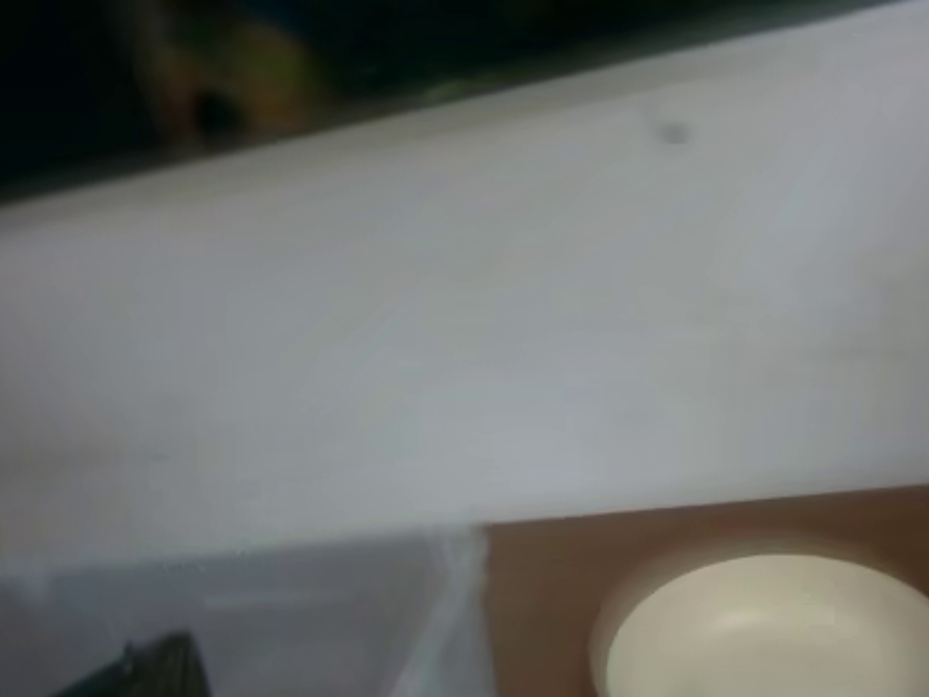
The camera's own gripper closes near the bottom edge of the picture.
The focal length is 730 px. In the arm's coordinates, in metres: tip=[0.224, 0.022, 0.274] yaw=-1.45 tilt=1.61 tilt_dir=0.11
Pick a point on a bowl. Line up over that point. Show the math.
Bowl: pixel (772, 650)
Where the gripper would land: below the picture
Offset right in the picture ≈ 0.083 m
Offset up in the picture ≈ 0.301 m
Picture right, in the arm's axes = (cos(yaw), sin(yaw)) = (cos(-1.45), sin(-1.45)) = (0.121, -0.993)
Picture up, in the arm's axes = (-sin(yaw), cos(yaw)) = (0.993, 0.121)
Move = offset right × picture right + offset up × picture up = 0.083 × (0.121, -0.993) + 0.301 × (0.993, 0.121) = (0.309, -0.046) m
Goal = tip + move = (0.224, 0.022) + (0.309, -0.046) = (0.533, -0.024) m
Length of the move = √(0.309² + (-0.046)²) = 0.312 m
Lined up before the move (within 0.02 m)? 0.312 ≥ 0.02, so no
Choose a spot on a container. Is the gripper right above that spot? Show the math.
Container: pixel (336, 628)
Where the gripper would land: below the picture
Offset right in the picture ≈ -0.199 m
Offset up in the picture ≈ 0.318 m
Picture right, in the arm's axes = (cos(yaw), sin(yaw)) = (cos(-1.45), sin(-1.45)) = (0.121, -0.993)
Picture up, in the arm's axes = (-sin(yaw), cos(yaw)) = (0.993, 0.121)
Move = offset right × picture right + offset up × picture up = -0.199 × (0.121, -0.993) + 0.318 × (0.993, 0.121) = (0.292, 0.236) m
Goal = tip + move = (0.224, 0.022) + (0.292, 0.236) = (0.516, 0.258) m
Length of the move = √(0.292² + 0.236²) = 0.375 m
Lined up (within 0.02 m)? 0.375 ≥ 0.02, so no
